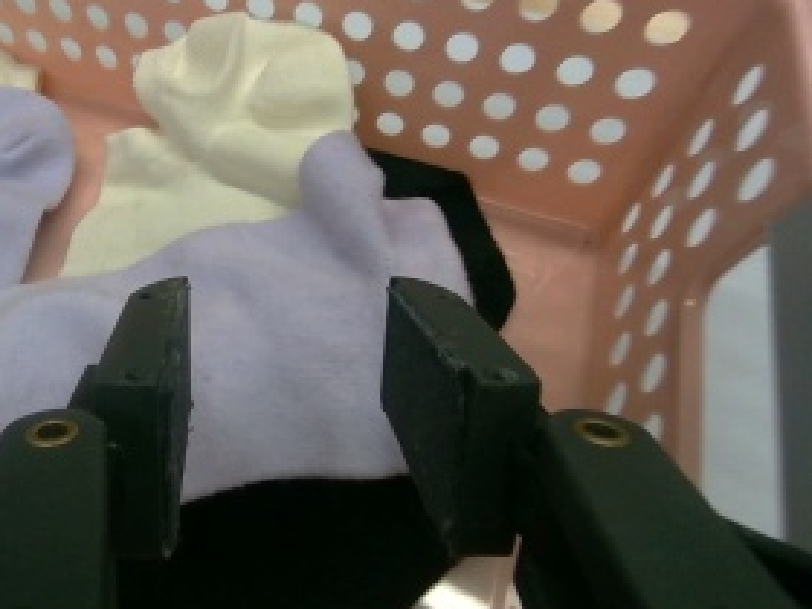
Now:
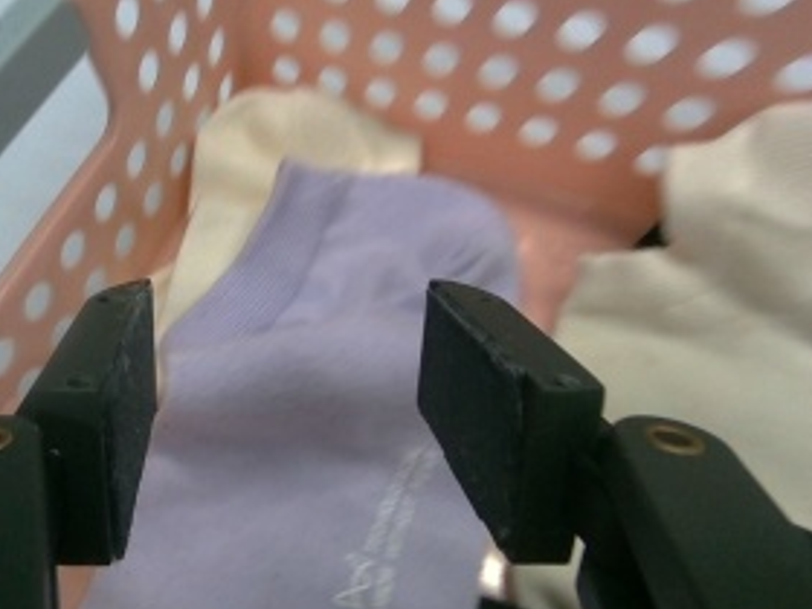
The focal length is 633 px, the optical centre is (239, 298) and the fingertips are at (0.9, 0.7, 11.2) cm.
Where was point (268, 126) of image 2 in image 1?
out of view
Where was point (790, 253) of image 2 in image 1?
[193, 113]
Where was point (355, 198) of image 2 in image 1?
out of view
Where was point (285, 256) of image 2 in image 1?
out of view
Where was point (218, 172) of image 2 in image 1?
out of view
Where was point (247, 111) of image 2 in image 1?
out of view
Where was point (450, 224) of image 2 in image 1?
[17, 117]
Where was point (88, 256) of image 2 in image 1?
out of view
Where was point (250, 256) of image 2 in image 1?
out of view
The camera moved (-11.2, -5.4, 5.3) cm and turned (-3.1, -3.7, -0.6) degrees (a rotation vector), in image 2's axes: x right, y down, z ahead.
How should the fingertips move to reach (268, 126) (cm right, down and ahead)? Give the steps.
Same point in image 1: out of view, so can't triangulate
Depth by eye ≈ 18.1 cm
Right of the camera = (x - centre x) · depth / focal length = (268 - 239) · 18.1 / 633 = 0.8 cm
Down from the camera = (y - centre y) · depth / focal length = (126 - 298) · 18.1 / 633 = -4.9 cm
Offset = (right, down, depth) - fingertips = (0.8, -4.9, 18.1) - (0.9, 0.7, 11.2) = (-0.1, -5.6, 6.9) cm
Between the fingers? no
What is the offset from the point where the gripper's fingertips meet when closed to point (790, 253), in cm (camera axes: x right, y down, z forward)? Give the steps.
Same point in image 1: (193, 113)
Lens distortion: small
Corrected for the turn = (193, 113) rotated by (3.1, 3.7, 0.6) degrees = (236, 75)
Shift in x = 236 - 790 = -554 px
Pixels from centre = 236 - 239 = -3 px
Depth = (focal length · move right - pixels from centre · move ahead) / shift = (633 · (-11.2) - (-3) · 5.3) / (-554) = (-7089.6 - (-15.9)) / (-554) = -7073.7 / (-554) = 12.8 cm
Right of the camera ≈ 11.3 cm
Down from the camera ≈ -0.9 cm
Offset = (right, down, depth) - fingertips = (11.3, -0.9, 12.8) - (0.9, 0.7, 11.2) = (10.4, -1.6, 1.6) cm
Between the fingers? no
